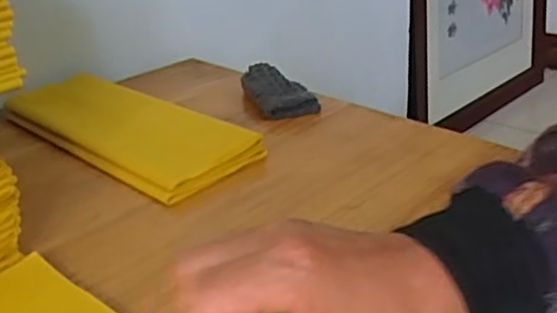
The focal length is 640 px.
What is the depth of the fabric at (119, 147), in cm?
68.0
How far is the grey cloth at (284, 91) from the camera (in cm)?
74.4
